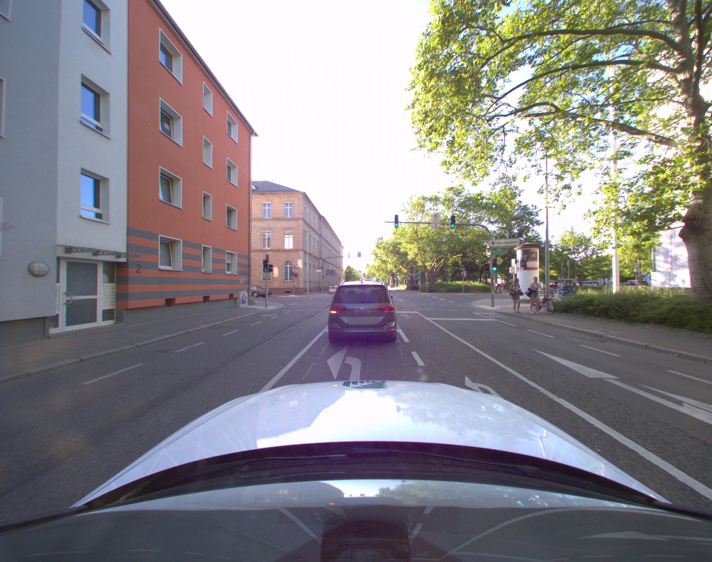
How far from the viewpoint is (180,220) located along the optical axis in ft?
38.8

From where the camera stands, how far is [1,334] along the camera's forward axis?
613 centimetres

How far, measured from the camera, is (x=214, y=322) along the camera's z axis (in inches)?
420

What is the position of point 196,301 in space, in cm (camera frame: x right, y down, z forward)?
(-808, 110, 1309)

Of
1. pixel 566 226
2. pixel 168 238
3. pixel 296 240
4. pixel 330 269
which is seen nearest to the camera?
pixel 168 238

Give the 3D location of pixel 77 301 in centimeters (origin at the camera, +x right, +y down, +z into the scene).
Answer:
(-864, 67, 814)

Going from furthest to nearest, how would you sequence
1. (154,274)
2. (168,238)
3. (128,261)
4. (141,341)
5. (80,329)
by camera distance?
(168,238), (154,274), (128,261), (80,329), (141,341)

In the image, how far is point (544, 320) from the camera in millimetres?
10710

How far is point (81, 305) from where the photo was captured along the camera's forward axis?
8.15 m

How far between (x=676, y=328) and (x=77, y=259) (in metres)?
17.9

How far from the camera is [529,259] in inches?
731

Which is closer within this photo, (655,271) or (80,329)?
(80,329)

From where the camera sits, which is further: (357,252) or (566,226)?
(566,226)

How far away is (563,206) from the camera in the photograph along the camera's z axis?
11934 mm

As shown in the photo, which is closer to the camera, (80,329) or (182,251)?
(80,329)

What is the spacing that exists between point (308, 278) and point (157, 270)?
28813 millimetres

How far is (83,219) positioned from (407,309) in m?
13.6

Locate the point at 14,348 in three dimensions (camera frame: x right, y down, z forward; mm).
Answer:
(-7915, 1569, 6079)

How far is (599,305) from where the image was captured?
1047cm

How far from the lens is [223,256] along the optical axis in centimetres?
1531

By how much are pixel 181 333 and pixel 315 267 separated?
35865 millimetres

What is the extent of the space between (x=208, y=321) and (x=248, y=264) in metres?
8.25

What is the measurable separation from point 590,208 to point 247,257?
20174 millimetres
